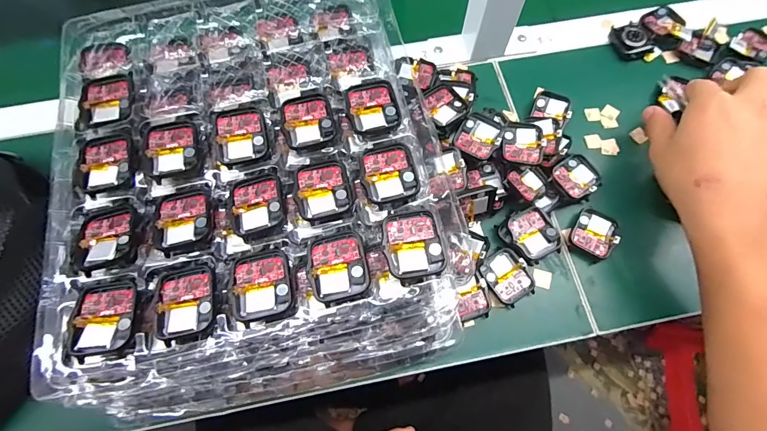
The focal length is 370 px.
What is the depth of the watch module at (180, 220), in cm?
24.9
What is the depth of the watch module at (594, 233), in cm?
33.7
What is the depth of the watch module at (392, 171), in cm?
25.9
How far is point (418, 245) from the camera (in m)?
0.234
